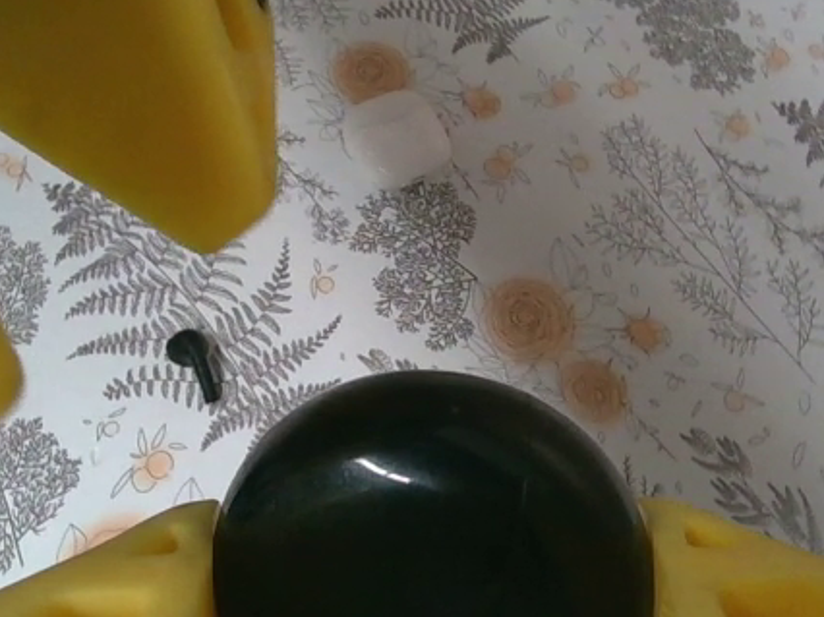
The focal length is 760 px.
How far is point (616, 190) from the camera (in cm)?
37.3
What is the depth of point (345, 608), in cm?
6.8
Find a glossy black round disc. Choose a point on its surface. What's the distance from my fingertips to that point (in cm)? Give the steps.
Where the fingertips would meet: pixel (429, 548), depth ≈ 9.3 cm
Glossy black round disc: pixel (434, 559), depth ≈ 7.3 cm
Forward = object depth - fingertip depth = 7.3 - 9.3 = -2.0 cm
Right of the fingertips ≈ 0.0 cm
Down from the fingertips ≈ -0.7 cm
Distance = √(forward² + right² + down²) = √((-2.0)² + 0.0² + (-0.7)²) = 2.1 cm
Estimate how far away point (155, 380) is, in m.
0.31
